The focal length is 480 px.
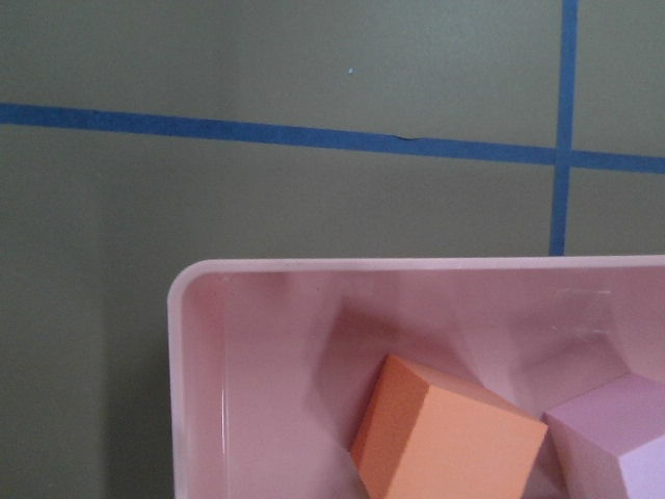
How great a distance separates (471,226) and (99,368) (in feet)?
0.711

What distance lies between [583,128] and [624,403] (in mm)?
162

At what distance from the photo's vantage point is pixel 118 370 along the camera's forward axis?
0.828 feet

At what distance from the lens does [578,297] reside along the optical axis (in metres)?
0.289

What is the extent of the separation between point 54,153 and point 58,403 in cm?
12.8

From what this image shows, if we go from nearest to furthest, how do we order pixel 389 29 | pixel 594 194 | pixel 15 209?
1. pixel 15 209
2. pixel 389 29
3. pixel 594 194

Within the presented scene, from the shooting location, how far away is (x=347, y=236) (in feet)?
0.878

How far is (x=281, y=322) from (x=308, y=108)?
11.7cm

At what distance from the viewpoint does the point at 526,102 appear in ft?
0.920

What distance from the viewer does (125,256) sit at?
0.820ft

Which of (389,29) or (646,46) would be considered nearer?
(389,29)

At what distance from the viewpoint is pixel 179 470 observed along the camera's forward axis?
167 millimetres

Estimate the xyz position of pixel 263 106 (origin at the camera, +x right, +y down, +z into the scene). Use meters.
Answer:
(-0.037, -0.077, 0.257)

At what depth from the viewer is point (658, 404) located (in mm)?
264

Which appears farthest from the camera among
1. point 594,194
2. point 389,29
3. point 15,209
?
point 594,194

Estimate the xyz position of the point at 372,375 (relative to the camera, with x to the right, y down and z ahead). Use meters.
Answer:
(0.022, 0.069, 0.268)

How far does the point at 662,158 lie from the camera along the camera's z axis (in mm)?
297

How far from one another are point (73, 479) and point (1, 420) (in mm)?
48

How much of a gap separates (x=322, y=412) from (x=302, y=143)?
0.147 meters

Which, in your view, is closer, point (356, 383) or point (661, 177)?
point (356, 383)

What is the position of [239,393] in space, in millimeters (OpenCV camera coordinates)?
(-50, 76, 257)

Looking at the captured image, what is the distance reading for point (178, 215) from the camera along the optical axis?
0.253 m

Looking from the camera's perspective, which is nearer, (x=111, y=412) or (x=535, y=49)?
(x=111, y=412)
